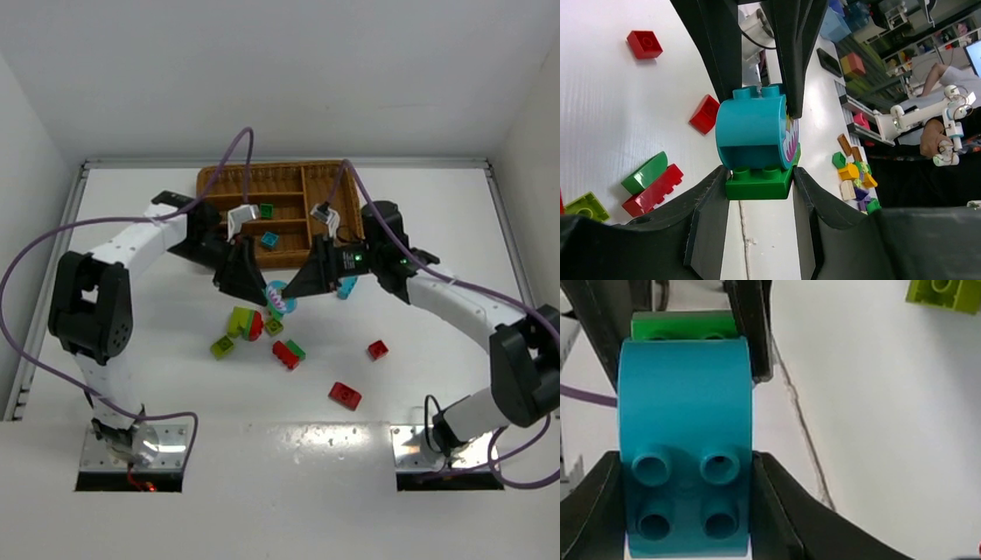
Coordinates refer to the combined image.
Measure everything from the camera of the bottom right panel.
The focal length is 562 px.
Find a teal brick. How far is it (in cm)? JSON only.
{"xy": [684, 398], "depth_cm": 13.1}
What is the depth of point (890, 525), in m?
0.36
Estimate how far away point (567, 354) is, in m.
1.11
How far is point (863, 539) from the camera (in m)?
0.09
